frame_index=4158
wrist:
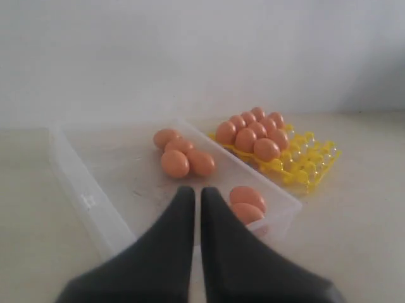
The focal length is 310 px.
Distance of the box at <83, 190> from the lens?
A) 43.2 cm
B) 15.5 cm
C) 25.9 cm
A
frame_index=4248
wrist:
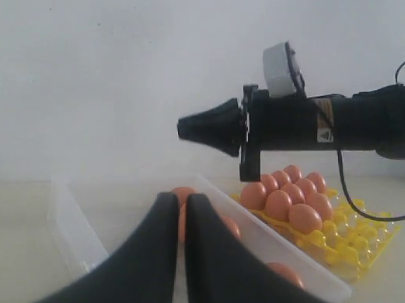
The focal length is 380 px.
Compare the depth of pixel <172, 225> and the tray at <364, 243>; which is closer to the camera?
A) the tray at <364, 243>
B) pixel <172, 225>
B
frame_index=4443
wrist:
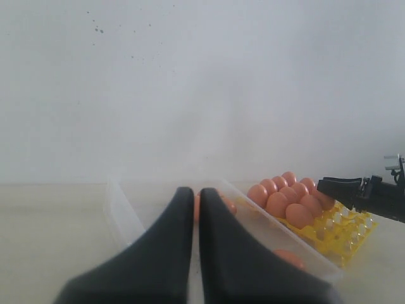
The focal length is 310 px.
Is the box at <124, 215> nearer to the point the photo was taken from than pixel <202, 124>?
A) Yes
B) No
A
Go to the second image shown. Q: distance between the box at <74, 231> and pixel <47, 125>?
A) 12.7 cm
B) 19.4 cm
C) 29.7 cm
B
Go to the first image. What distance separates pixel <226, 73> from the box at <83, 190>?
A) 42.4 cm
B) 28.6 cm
A
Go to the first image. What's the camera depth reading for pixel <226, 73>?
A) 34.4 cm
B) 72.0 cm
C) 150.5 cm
B
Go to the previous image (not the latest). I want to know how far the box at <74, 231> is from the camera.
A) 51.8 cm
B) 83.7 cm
A
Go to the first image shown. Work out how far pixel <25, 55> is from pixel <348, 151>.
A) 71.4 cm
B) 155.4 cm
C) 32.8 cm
A
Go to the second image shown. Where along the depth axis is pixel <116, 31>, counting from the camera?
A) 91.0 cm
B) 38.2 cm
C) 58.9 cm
C
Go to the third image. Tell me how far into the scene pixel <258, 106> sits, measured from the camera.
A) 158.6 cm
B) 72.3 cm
B
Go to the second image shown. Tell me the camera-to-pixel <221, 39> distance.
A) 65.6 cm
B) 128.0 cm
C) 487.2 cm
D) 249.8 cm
A
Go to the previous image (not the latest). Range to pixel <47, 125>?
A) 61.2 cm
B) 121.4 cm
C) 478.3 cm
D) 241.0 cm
A
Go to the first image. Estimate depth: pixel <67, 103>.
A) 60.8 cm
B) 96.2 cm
A
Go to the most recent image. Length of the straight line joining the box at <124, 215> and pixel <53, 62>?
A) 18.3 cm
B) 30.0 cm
B
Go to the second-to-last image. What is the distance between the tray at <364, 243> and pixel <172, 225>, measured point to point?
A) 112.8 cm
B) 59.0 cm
B
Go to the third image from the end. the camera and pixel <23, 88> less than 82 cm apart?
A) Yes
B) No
A
